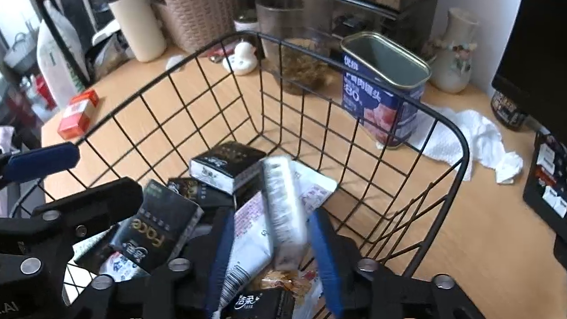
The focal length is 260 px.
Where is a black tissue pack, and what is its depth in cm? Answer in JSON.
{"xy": [229, 165], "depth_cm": 22.2}
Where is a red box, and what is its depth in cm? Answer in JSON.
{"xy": [78, 114], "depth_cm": 34.3}
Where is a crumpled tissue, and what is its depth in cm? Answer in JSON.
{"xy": [480, 142], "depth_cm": 23.6}
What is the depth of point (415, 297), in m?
0.06
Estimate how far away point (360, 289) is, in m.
0.07
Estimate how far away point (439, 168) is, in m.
0.24
